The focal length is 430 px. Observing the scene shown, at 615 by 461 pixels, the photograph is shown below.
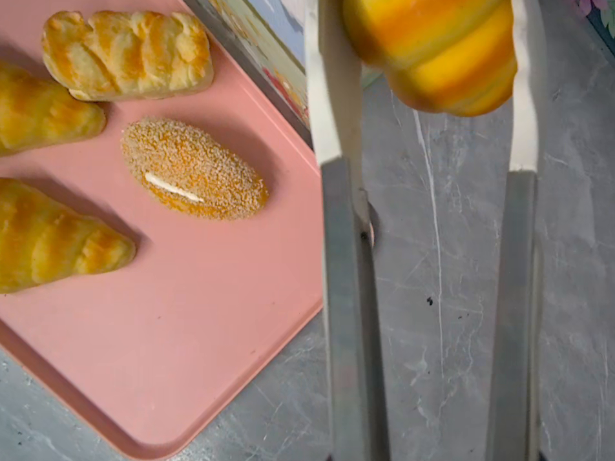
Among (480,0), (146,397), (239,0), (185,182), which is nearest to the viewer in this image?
(480,0)

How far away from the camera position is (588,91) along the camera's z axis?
0.432 m

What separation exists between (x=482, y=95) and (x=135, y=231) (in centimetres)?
36.4

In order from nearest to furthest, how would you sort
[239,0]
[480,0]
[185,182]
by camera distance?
[480,0] → [239,0] → [185,182]

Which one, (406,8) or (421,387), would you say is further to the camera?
(421,387)

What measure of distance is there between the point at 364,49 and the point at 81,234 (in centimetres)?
33.6

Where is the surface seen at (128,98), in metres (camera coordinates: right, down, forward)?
(-0.138, -0.102, 0.410)

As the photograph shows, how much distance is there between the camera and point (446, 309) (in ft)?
1.393

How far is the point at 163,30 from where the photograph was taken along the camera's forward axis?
1.243 feet

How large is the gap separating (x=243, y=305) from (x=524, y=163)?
1.183ft

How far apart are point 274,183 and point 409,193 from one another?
0.421 feet

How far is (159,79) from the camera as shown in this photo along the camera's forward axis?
38.6cm

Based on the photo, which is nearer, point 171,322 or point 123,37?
point 123,37

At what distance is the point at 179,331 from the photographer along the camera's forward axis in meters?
0.420

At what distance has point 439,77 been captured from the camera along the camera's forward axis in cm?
10.9

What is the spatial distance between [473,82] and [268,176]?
32.4 centimetres

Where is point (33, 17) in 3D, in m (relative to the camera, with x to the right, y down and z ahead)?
(-0.210, -0.161, 0.425)

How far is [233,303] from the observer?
42.0 cm

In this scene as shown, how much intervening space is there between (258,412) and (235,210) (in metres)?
0.173

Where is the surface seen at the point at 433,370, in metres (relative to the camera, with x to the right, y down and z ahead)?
(0.127, 0.132, 0.423)

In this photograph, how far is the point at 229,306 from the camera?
1.380ft

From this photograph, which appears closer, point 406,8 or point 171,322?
point 406,8

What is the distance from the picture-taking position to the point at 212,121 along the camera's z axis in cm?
42.4
